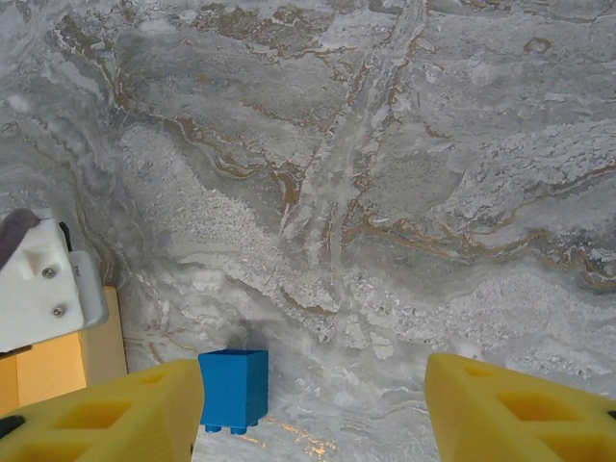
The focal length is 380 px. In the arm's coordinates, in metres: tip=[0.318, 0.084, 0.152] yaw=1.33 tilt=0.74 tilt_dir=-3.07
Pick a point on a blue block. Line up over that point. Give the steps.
Blue block: at (234, 388)
Where the gripper would land: (378, 347)
Error right in the image ≈ -0.077 m
Error up in the image ≈ -0.020 m
Image right, in the arm's axes = (cos(yaw), sin(yaw)) = (cos(1.33), sin(1.33)) = (0.238, 0.971)
Image up, in the arm's axes = (-sin(yaw), cos(yaw)) = (-0.971, 0.238)
Move = error right · image right + error up · image up = -0.077 · (0.238, 0.971) + (-0.020) · (-0.971, 0.238) = (0.001, -0.080) m
Target = tip + move = (0.318, 0.084) + (0.001, -0.080) = (0.319, 0.004) m
Length of the move = √(0.001² + (-0.080)²) = 0.080 m
Lined up already (within 0.02 m)? 0.080 ≥ 0.02, so no
